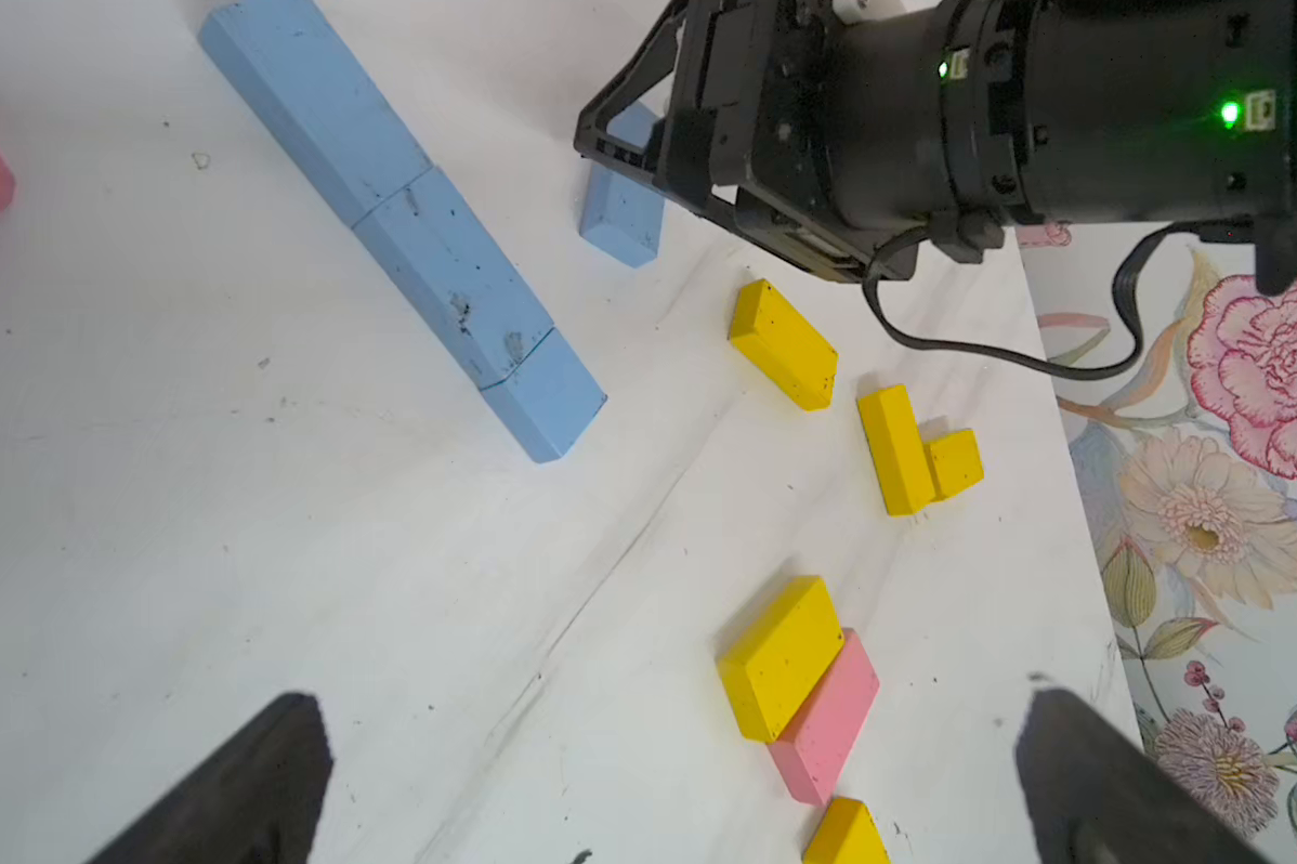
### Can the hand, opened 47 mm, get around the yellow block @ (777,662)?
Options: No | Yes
Yes

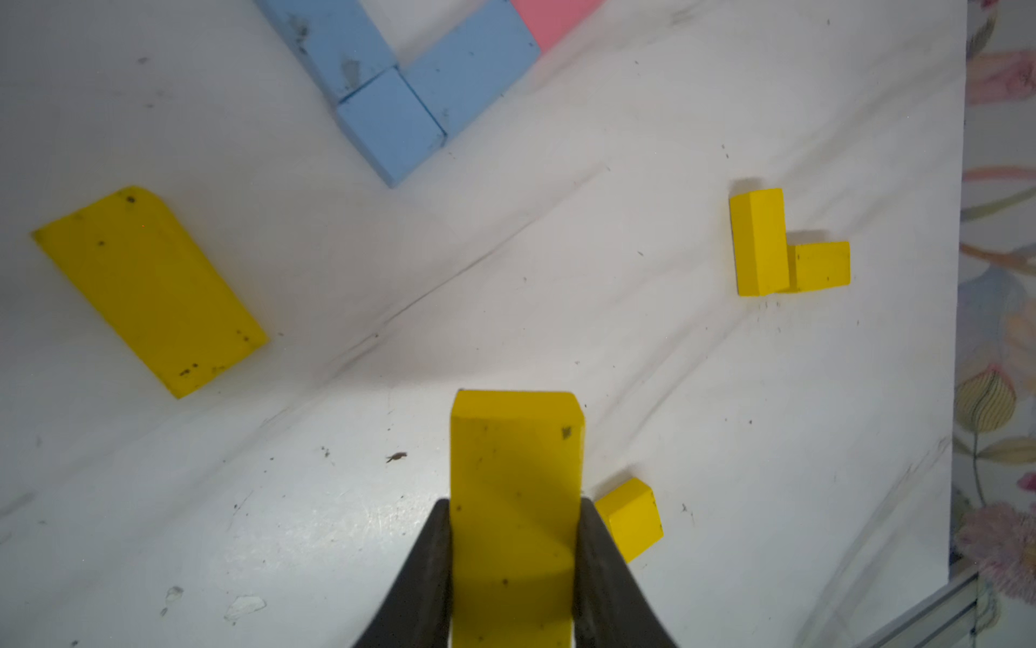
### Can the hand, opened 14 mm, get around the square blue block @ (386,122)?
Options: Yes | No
No

